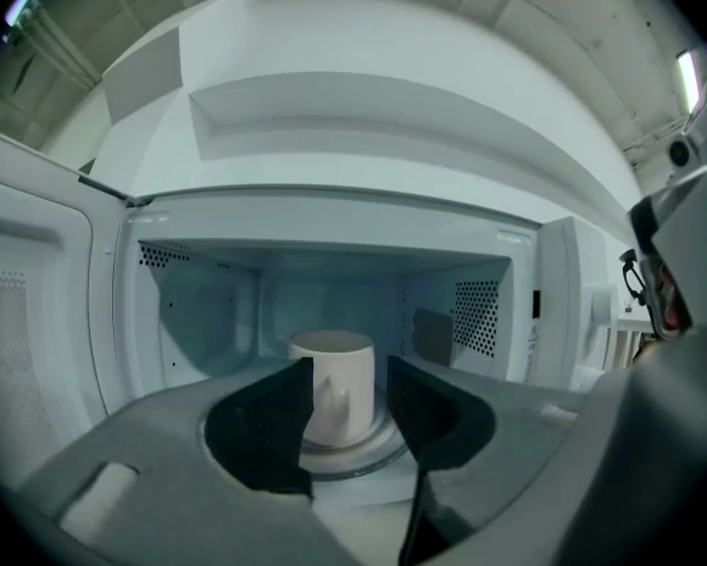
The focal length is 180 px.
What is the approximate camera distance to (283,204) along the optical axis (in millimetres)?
97

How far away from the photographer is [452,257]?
0.421ft

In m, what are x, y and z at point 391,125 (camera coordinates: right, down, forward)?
(0.124, -0.507, 0.466)

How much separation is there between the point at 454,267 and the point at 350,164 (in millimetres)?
435

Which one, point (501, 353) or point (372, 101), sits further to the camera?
point (372, 101)

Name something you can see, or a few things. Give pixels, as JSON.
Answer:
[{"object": "cream ceramic cup", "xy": [339, 381]}, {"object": "round glass turntable", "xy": [382, 448]}]

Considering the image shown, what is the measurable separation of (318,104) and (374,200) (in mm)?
574

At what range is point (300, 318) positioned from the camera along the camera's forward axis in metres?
0.360

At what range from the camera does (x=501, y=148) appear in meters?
0.480

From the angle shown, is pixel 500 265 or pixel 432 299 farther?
pixel 432 299

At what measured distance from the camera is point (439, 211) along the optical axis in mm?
105

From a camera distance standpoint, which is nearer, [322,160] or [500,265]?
[500,265]

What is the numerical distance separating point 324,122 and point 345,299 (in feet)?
1.774

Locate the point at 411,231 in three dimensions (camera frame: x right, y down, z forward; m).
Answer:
(0.035, -0.031, 0.104)

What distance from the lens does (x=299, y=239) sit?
0.323 ft

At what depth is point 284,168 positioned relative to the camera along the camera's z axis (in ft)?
1.444

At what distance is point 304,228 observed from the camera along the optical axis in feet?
0.323

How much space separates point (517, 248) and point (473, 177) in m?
0.562
